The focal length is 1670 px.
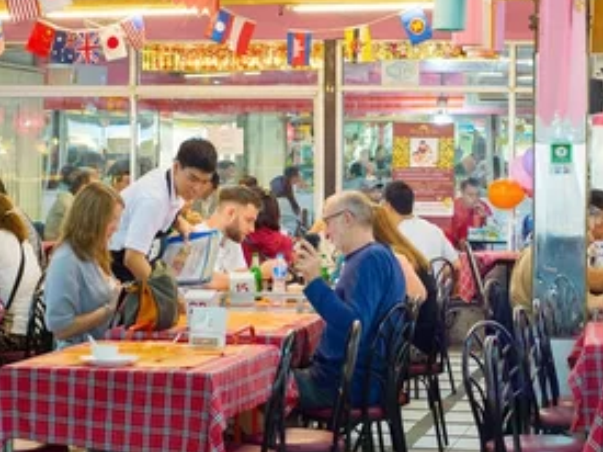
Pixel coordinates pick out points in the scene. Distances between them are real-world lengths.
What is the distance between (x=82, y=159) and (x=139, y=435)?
12148 mm

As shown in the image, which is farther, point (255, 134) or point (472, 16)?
point (255, 134)

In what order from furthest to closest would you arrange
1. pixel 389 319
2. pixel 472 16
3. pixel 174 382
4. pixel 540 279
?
pixel 472 16, pixel 540 279, pixel 389 319, pixel 174 382

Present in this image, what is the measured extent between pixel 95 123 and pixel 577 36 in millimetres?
9739

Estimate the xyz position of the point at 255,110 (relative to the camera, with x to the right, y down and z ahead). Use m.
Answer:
(-0.46, -1.16, 16.88)

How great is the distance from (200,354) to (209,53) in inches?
433

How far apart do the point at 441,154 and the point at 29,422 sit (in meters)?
10.8

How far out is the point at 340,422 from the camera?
636 cm

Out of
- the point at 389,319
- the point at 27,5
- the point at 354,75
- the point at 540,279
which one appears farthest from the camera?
the point at 354,75

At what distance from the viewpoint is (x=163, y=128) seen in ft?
56.4

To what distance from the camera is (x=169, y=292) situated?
23.0 feet

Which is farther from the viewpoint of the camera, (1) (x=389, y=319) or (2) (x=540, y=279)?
(2) (x=540, y=279)

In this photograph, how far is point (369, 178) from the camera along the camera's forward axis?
54.0 feet

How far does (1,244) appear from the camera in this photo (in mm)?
9208

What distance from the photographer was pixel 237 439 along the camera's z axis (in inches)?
252

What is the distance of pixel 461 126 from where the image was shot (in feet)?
53.4

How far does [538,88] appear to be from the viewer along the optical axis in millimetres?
8612

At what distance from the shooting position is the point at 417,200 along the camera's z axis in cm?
1630

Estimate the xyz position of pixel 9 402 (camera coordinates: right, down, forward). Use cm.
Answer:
(-99, 60, 579)

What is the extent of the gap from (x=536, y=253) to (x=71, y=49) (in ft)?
24.6

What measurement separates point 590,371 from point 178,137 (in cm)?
1114

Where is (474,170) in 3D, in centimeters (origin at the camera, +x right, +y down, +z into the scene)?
(169, -54, 1624)

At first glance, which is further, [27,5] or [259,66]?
[259,66]
